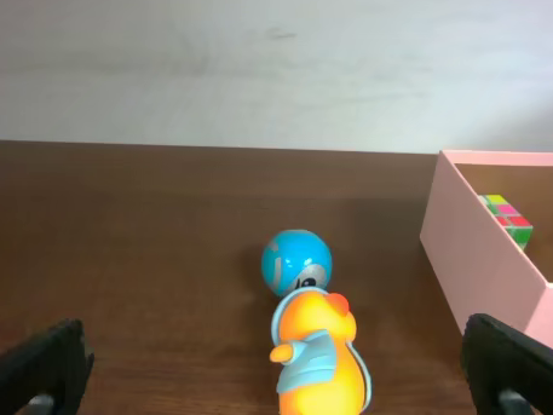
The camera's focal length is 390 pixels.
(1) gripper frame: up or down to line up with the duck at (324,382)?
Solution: Down.
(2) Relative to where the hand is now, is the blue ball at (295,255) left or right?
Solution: Right.
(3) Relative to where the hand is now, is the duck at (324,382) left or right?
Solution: Right.
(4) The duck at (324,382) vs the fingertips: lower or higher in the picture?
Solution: Lower.
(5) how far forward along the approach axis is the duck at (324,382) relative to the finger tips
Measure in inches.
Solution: 3.2in.
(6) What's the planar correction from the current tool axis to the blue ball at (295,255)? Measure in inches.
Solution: 0.5in to the right, 4.2in down.
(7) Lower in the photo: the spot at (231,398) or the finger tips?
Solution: The spot at (231,398).
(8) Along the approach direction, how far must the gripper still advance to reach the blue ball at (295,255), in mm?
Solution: 191mm.
